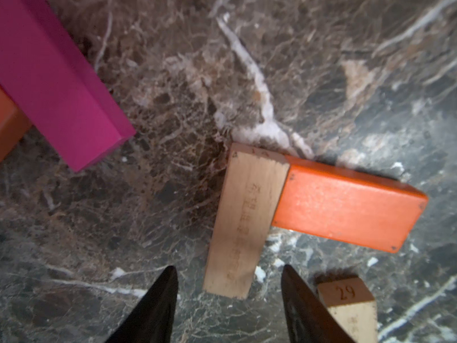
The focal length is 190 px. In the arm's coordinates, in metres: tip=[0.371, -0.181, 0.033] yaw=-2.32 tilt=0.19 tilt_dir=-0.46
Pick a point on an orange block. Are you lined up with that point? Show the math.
Orange block: at (347, 204)
Spot straight below the gripper: (228, 270)
Gap right in the image: about 0.053 m
Gap up in the image: about 0.036 m
Image right, in the arm's axes = (cos(yaw), sin(yaw)) = (cos(-2.32), sin(-2.32)) = (-0.681, -0.732)
Image up, in the arm's axes = (-sin(yaw), cos(yaw)) = (0.732, -0.681)
Move = gap right * image right + gap up * image up = 0.053 * (-0.681, -0.732) + 0.036 * (0.732, -0.681) = (-0.010, -0.063) m
New position = tip + move = (0.371, -0.181) + (-0.010, -0.063) = (0.361, -0.244) m
Distance to move = sqrt((-0.010)^2 + (-0.063)^2) = 0.064 m
Lined up (within 0.02 m)? 0.064 >= 0.02, so no
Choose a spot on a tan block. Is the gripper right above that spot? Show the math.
Tan block: at (245, 220)
Spot straight below the gripper: (228, 270)
Gap right in the image: about 0.009 m
Gap up in the image: about 0.027 m
Image right, in the arm's axes = (cos(yaw), sin(yaw)) = (cos(-2.32), sin(-2.32)) = (-0.681, -0.732)
Image up, in the arm's axes = (-sin(yaw), cos(yaw)) = (0.732, -0.681)
Move = gap right * image right + gap up * image up = 0.009 * (-0.681, -0.732) + 0.027 * (0.732, -0.681) = (0.014, -0.025) m
New position = tip + move = (0.371, -0.181) + (0.014, -0.025) = (0.385, -0.206) m
Distance to move = sqrt(0.014^2 + (-0.025)^2) = 0.029 m
Lined up (within 0.02 m)? 0.029 >= 0.02, so no
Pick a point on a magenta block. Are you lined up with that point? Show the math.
Magenta block: at (44, 80)
Spot straight below the gripper: (228, 270)
Gap right in the image: about -0.069 m
Gap up in the image: about 0.085 m
Image right, in the arm's axes = (cos(yaw), sin(yaw)) = (cos(-2.32), sin(-2.32)) = (-0.681, -0.732)
Image up, in the arm's axes = (-sin(yaw), cos(yaw)) = (0.732, -0.681)
Move = gap right * image right + gap up * image up = -0.069 * (-0.681, -0.732) + 0.085 * (0.732, -0.681) = (0.109, -0.007) m
New position = tip + move = (0.371, -0.181) + (0.109, -0.007) = (0.480, -0.188) m
Distance to move = sqrt(0.109^2 + (-0.007)^2) = 0.109 m
Lined up (within 0.02 m)? 0.109 >= 0.02, so no
